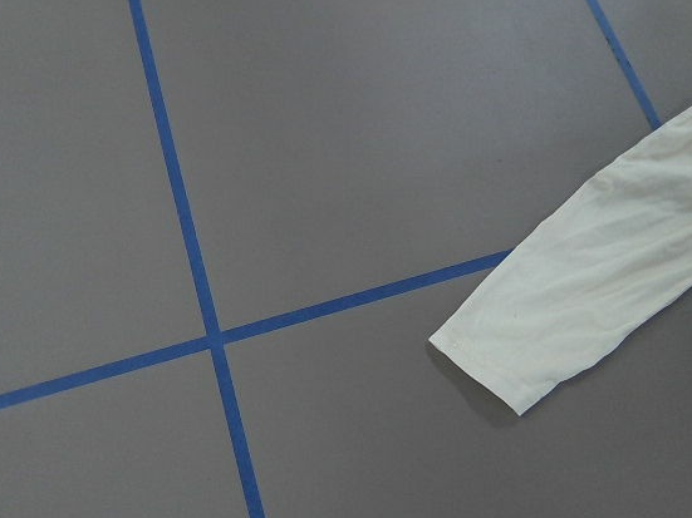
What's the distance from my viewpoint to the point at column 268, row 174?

18.7 in

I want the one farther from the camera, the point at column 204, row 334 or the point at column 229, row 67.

the point at column 229, row 67

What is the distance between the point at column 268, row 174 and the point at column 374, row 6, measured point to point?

7.5 in

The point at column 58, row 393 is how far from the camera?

16.3 in

